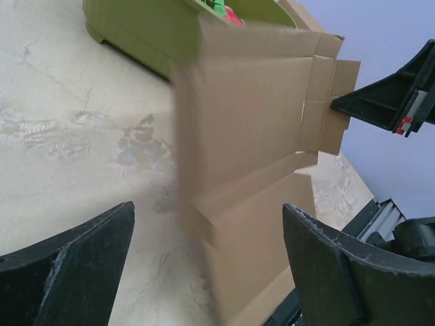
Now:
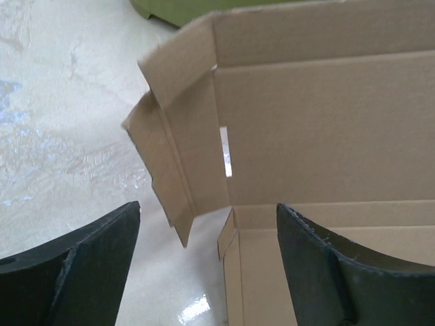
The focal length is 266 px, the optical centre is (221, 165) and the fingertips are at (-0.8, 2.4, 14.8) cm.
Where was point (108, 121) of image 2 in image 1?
[52, 102]
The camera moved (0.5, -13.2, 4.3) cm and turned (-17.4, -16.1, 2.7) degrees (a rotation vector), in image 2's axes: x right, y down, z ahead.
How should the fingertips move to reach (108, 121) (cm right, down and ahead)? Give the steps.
In image 1: (52, 102)
Lens distortion: small
With the camera's turn undone = (52, 102) rotated by (17.4, 16.1, -2.7) degrees = (126, 29)
Disparity in y = 29 - 121 = -92 px
Pixels from centre = 29 - 165 = -136 px
Depth = (focal length × move down - pixels from centre × move ahead) / disparity = (266 × (-13.2) - (-136) × 4.3) / (-92) = (-3511.2 - (-584.8)) / (-92) = -2926.4 / (-92) = 31.8 cm
Right of the camera = (x - centre x) × depth / focal length = (108 - 221) × 31.8 / 266 = -13.5 cm
Down from the camera = (y - centre y) × depth / focal length = (121 - 165) × 31.8 / 266 = -5.3 cm
From the fingertips = (right, down, depth) - fingertips = (-13.5, -5.3, 31.8) - (-0.8, 2.4, 14.8) = (-12.7, -7.7, 17.0) cm
Is that point where the fingertips would close? no
